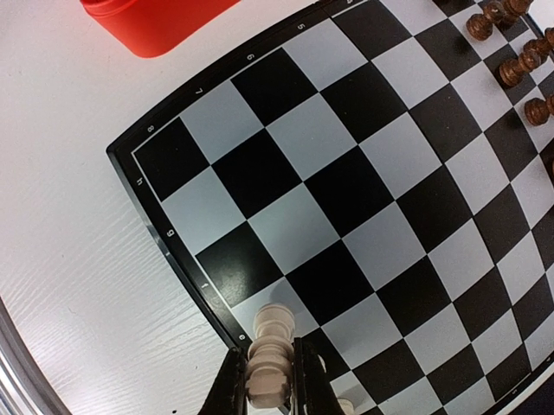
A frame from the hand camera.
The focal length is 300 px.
**Question:** Which is the far one, the spot at (x=64, y=325) or the spot at (x=176, y=95)?
1: the spot at (x=176, y=95) 2: the spot at (x=64, y=325)
**Answer:** 2

**Question:** Which has the larger depth value, the spot at (x=522, y=191) or the spot at (x=113, y=181)?
1: the spot at (x=113, y=181) 2: the spot at (x=522, y=191)
**Answer:** 1

**Question:** Is the spot at (x=412, y=403) at less than 30 centimetres from the camera?
1: No 2: Yes
**Answer:** 2

**Question:** what is distance of the spot at (x=325, y=341) to the camera
1: 21.1 centimetres 2: 13.6 centimetres
**Answer:** 2

**Question:** I need to know: is the spot at (x=132, y=148) over 6 centimetres from the camera?
1: Yes 2: No
**Answer:** 1

